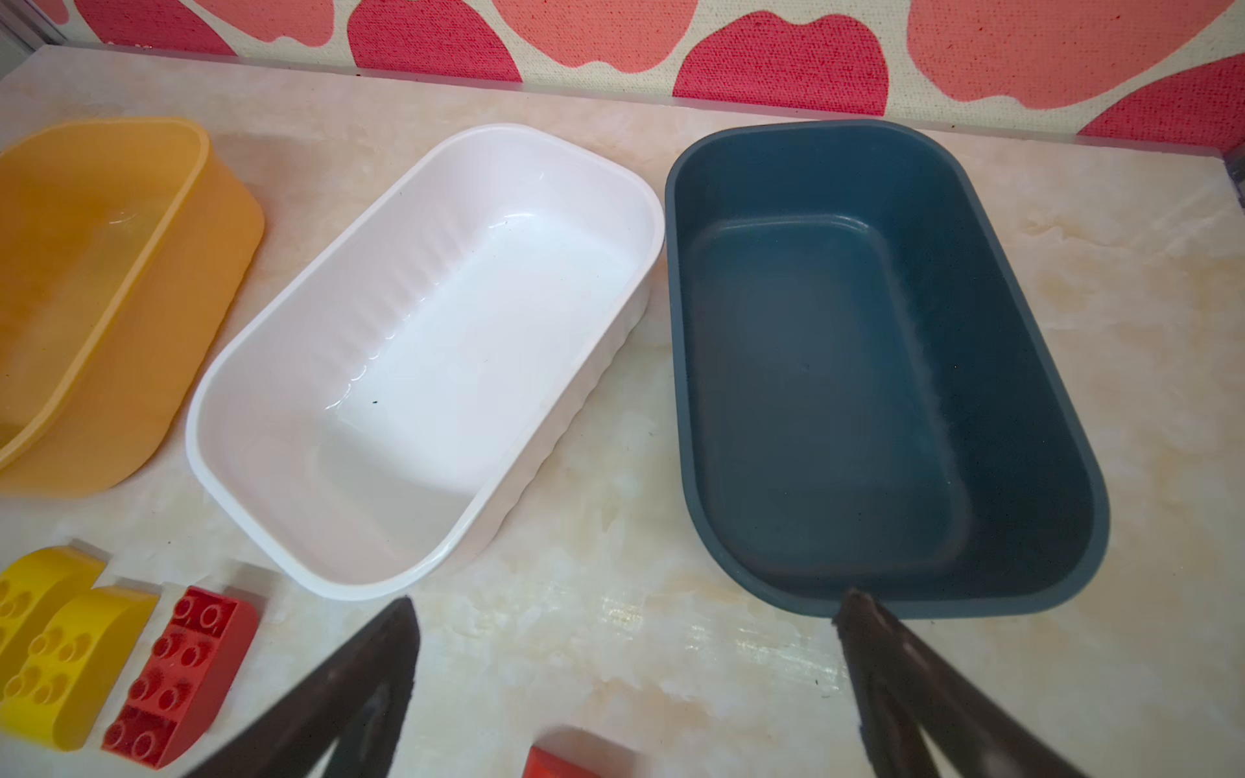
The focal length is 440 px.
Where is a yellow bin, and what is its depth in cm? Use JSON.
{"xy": [131, 222], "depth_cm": 33.1}
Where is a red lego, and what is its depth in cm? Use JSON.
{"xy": [179, 690], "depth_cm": 20.3}
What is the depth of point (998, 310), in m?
0.209
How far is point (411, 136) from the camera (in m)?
0.378
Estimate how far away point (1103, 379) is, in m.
0.251
